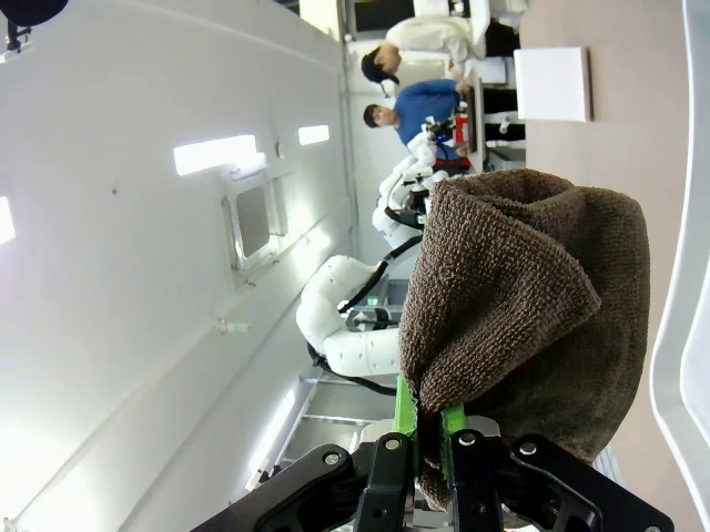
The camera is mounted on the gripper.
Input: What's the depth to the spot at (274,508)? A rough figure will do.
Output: 3 inches.
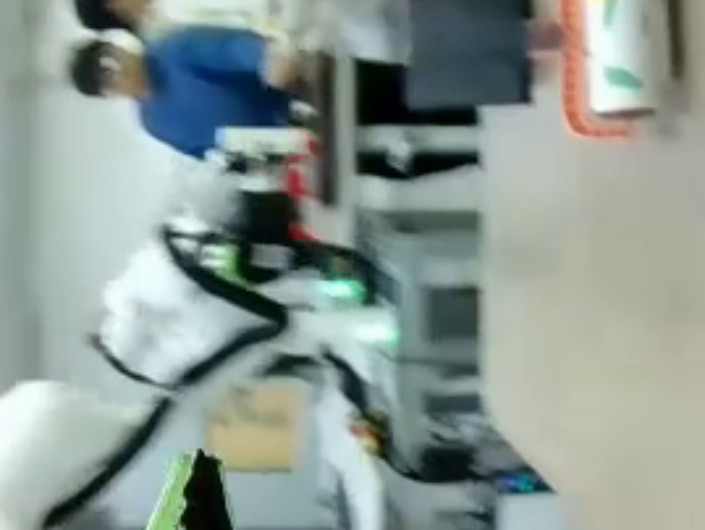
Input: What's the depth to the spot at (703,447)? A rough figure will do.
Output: 22 inches.
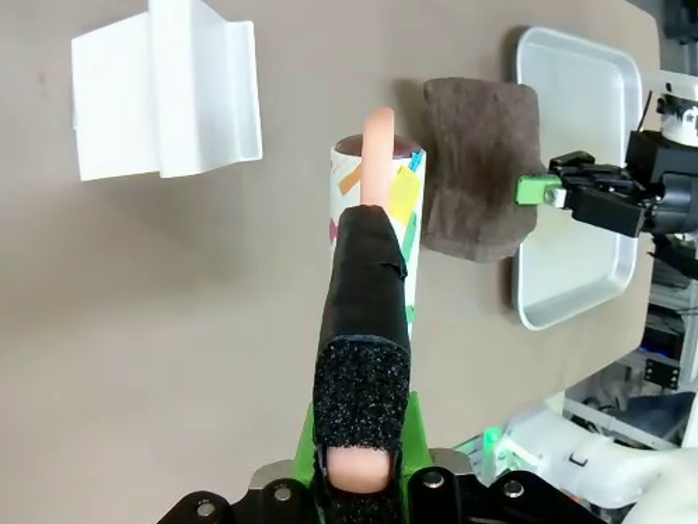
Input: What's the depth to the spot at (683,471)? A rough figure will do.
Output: 26 inches.
